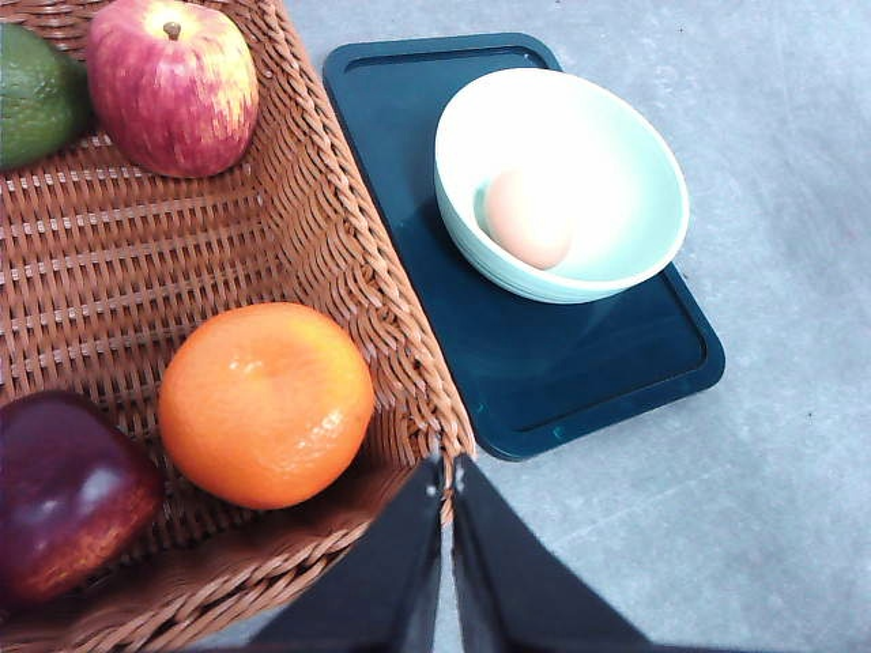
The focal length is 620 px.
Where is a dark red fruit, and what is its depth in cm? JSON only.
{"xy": [61, 497], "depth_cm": 18.7}
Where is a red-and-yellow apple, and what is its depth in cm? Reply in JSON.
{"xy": [172, 85], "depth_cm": 25.3}
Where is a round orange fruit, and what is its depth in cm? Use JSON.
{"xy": [266, 404], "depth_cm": 21.3}
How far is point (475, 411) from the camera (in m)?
0.305
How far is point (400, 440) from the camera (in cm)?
24.1
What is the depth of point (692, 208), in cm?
41.9
